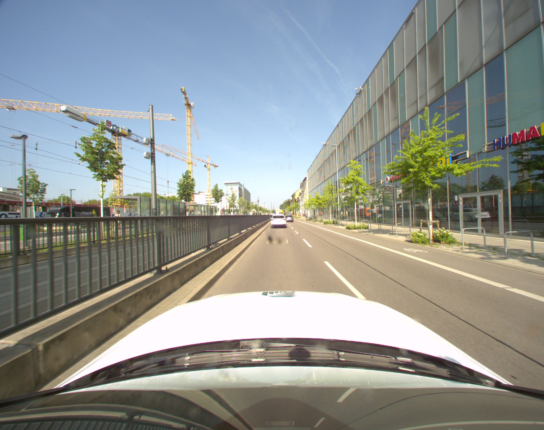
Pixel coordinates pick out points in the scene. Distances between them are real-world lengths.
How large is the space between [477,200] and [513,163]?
394 cm

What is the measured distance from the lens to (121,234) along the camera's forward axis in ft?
9.27

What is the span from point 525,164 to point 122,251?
18.5m

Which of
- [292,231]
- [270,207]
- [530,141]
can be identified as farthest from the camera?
[270,207]

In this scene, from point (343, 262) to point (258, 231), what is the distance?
10842 millimetres

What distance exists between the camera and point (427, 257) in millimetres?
6942

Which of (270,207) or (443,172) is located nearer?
(443,172)

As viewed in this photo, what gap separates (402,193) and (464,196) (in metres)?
9.88

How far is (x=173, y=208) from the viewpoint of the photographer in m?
19.9

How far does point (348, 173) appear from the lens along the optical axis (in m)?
19.9

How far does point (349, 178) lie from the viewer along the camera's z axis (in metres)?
19.4

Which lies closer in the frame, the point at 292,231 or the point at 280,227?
the point at 292,231

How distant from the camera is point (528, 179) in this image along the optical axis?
11518 mm

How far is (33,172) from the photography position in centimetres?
2071

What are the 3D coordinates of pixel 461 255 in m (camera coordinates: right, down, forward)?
(6.67, 1.48, 7.31)

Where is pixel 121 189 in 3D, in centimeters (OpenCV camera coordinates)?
(-4605, -715, 6075)

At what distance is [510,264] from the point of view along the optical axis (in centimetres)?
587

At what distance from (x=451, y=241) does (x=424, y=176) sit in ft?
11.0

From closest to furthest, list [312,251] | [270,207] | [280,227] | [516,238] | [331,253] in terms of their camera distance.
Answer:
[331,253] → [312,251] → [516,238] → [280,227] → [270,207]

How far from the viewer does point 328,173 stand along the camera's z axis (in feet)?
147

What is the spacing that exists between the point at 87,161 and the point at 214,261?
31.9ft

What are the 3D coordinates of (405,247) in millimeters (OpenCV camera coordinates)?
(5683, 1477, 8942)

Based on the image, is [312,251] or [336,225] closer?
[312,251]
